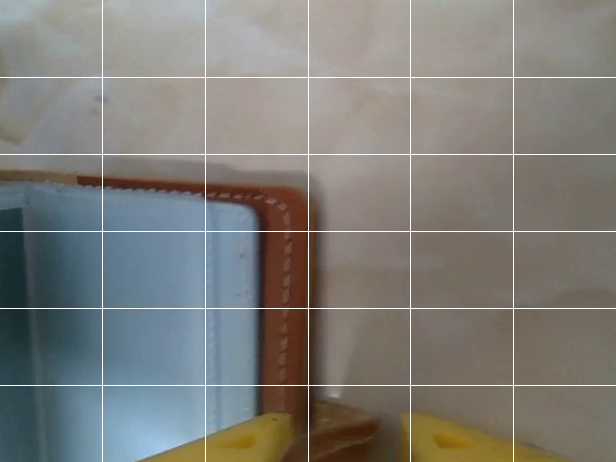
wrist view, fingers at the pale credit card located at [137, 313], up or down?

up

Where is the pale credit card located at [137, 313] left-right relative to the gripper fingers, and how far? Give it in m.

left 0.042

